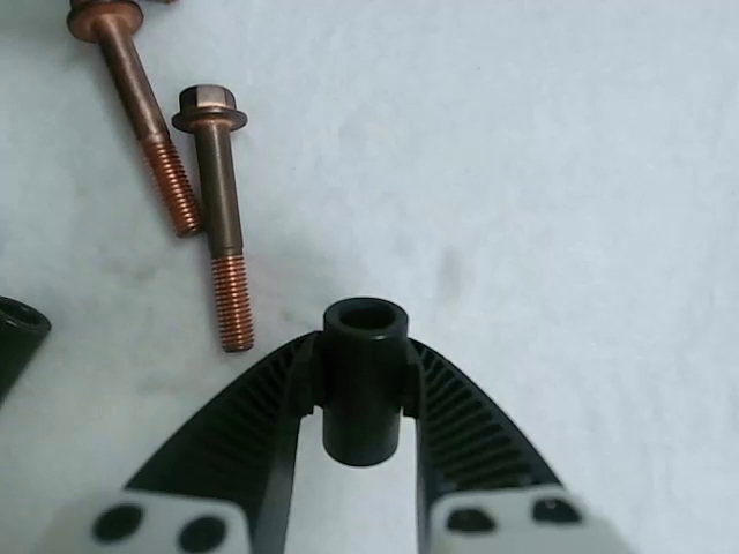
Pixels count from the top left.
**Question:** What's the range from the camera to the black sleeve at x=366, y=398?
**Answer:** The depth is 12.3 centimetres.

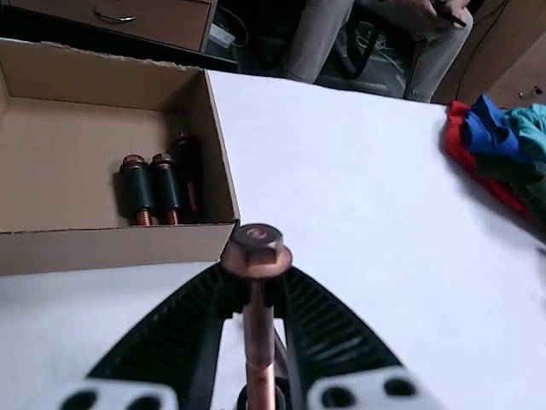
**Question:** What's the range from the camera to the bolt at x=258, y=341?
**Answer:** The depth is 12.1 centimetres.

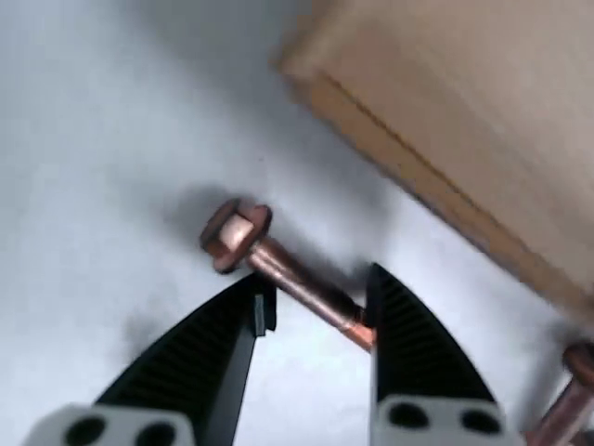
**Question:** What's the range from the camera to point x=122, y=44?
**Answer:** The depth is 8.5 centimetres.

